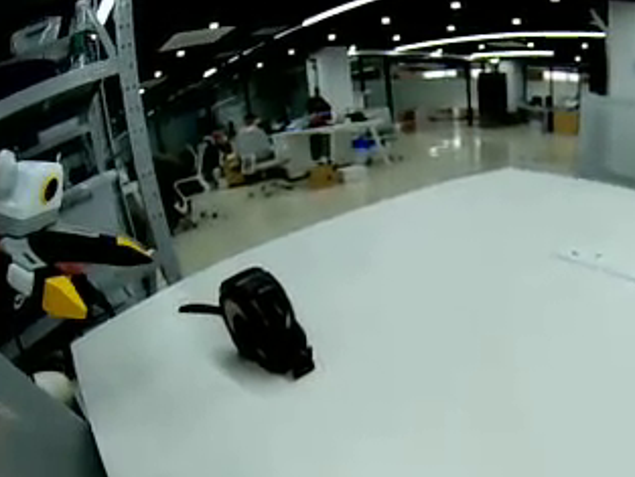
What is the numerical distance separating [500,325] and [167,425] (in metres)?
0.308

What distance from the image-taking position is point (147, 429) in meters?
0.332

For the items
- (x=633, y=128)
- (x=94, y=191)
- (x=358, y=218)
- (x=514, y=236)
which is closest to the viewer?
(x=514, y=236)

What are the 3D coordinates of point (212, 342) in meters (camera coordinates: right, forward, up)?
(-0.120, 0.464, -0.108)

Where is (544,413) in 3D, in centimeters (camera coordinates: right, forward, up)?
(15.3, 24.4, -11.4)

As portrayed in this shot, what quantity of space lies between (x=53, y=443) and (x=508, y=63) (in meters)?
6.600

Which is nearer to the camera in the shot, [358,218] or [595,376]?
[595,376]

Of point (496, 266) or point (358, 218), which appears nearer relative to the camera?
point (496, 266)

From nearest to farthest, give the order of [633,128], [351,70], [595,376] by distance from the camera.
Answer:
[595,376]
[633,128]
[351,70]

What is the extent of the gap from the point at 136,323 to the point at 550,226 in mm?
618

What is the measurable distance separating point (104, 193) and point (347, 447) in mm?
1346

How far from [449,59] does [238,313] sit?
6.461 m

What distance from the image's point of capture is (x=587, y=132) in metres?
1.120

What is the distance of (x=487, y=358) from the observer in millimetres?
316

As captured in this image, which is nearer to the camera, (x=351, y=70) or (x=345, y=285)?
(x=345, y=285)

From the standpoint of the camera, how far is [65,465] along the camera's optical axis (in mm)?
294

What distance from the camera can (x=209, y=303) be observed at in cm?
58.6

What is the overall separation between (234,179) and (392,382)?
17.636 ft

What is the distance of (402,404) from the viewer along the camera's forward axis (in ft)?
0.937

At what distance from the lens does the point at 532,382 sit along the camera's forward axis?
0.903ft

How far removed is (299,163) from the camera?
508.9 cm

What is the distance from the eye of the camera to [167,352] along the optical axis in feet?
1.527

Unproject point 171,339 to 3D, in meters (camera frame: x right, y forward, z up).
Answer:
(-0.182, 0.497, -0.111)
